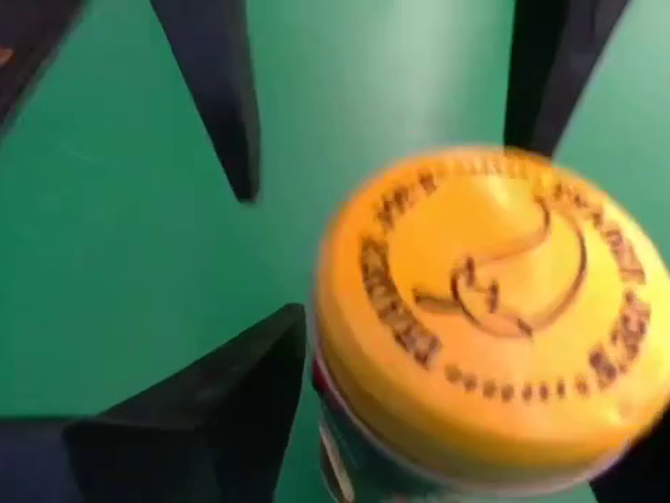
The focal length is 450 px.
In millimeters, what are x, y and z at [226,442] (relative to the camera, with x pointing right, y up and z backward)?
(-15, -27, -66)

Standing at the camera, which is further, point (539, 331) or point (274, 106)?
point (274, 106)

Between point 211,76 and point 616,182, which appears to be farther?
point 616,182

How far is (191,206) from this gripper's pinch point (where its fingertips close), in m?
0.13

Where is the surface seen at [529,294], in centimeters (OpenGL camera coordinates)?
(2.5, -0.6, -5.7)

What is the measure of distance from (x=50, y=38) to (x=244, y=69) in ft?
0.76

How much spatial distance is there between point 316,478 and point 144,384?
6.5 cm

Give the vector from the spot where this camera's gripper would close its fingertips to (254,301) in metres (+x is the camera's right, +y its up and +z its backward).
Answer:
(-0.050, 0.000, -0.069)

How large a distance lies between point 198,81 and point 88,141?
0.15 m

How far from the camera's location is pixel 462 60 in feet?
0.92

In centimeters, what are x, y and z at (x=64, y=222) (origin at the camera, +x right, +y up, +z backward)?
(-11.0, 1.2, -19.5)

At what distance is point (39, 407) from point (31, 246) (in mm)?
67

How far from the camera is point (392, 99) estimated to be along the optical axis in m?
0.25

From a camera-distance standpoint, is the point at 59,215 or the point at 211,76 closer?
the point at 211,76

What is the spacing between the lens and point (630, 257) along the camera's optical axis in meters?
0.06

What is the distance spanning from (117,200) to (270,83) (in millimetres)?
105

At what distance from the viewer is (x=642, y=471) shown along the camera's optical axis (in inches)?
2.59

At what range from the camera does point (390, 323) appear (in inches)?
2.26

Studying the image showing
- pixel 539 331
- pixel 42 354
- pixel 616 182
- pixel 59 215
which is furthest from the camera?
pixel 616 182

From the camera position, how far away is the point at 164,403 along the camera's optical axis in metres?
0.06

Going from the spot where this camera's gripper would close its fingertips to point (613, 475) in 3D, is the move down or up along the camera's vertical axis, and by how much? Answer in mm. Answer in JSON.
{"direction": "down", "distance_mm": 20}

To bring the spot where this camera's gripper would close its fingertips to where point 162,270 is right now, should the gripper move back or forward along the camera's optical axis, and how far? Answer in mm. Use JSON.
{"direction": "forward", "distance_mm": 75}

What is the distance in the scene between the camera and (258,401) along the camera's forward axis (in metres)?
0.08

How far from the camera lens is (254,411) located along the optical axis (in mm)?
75

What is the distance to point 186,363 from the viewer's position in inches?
6.36

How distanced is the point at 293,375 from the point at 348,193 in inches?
4.95

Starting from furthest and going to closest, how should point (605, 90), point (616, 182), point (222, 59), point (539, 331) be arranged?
1. point (605, 90)
2. point (616, 182)
3. point (222, 59)
4. point (539, 331)
